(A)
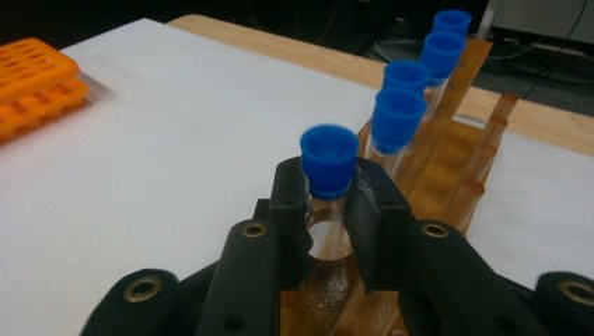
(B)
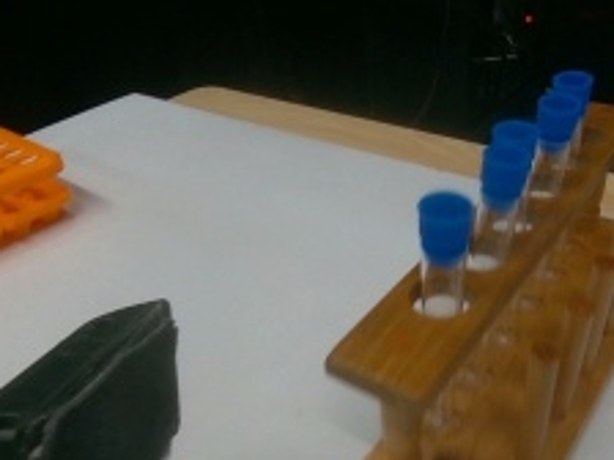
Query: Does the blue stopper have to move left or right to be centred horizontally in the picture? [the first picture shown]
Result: left
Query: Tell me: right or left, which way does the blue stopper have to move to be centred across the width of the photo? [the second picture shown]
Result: left
